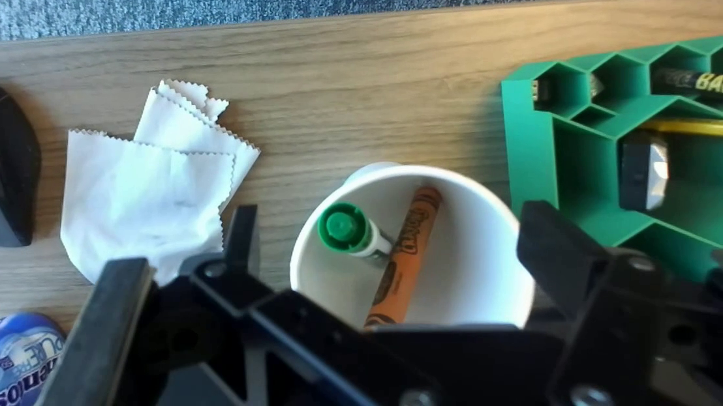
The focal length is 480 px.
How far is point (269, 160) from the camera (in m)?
0.29
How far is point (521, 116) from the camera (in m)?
0.24
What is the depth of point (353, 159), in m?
0.29
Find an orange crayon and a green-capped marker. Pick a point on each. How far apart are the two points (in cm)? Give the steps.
Orange crayon: at (406, 255), depth ≈ 22.3 cm
Green-capped marker: at (342, 228), depth ≈ 16.9 cm
Offset across the image ≈ 4.0 cm
Depth offset = 22.3 - 16.9 = 5.4 cm
Straight-line distance = √(offset across the image² + depth offset²) = √(4.0² + 5.4²) = 6.7 cm
